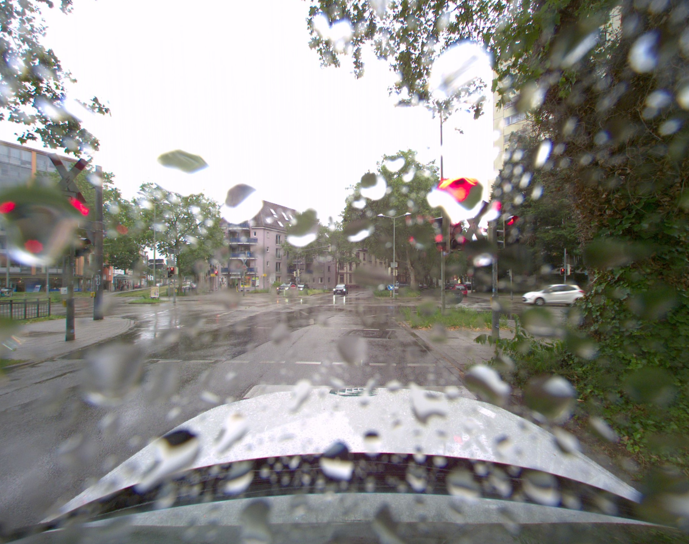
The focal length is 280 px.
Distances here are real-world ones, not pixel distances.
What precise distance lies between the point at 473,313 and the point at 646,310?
862 inches

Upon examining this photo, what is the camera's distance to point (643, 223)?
2343cm

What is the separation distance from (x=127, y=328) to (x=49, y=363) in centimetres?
488

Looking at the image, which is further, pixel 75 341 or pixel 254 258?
pixel 254 258

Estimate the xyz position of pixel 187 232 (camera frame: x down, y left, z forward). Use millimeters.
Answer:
(-4764, 19244, 35233)

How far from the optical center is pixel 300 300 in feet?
98.9

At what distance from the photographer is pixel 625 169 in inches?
114

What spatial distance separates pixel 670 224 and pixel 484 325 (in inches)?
970

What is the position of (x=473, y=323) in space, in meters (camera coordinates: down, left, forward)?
(1.69, -4.27, 9.32)

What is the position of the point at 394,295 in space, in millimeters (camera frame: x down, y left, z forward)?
(2252, -4780, 27218)

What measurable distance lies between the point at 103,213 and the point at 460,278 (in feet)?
32.8

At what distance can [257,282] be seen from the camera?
2112 inches

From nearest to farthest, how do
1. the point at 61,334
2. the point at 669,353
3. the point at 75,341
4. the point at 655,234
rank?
the point at 669,353
the point at 75,341
the point at 61,334
the point at 655,234

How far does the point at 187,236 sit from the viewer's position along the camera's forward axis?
37233 mm

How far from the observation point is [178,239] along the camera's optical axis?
120 ft

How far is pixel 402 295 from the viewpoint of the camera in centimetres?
3182

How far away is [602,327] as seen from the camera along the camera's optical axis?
3.09 meters

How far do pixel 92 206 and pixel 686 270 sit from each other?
165 ft

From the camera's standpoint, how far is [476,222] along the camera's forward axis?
23.1ft

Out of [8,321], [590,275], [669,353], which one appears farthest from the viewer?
[590,275]

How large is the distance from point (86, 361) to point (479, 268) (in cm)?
4238

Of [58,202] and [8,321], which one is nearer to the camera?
[58,202]

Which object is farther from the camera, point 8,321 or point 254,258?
point 254,258
